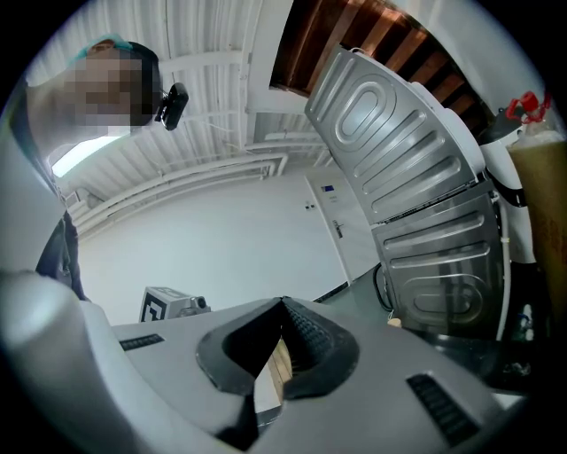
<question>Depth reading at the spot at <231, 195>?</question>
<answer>194 cm.</answer>
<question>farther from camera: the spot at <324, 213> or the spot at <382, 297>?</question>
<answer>The spot at <324, 213>.</answer>
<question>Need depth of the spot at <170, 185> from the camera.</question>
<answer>145 cm.</answer>
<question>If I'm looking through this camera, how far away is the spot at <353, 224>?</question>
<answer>235 cm.</answer>
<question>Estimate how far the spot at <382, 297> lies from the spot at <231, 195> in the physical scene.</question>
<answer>239 cm.</answer>
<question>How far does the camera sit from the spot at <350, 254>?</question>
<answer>217 cm.</answer>
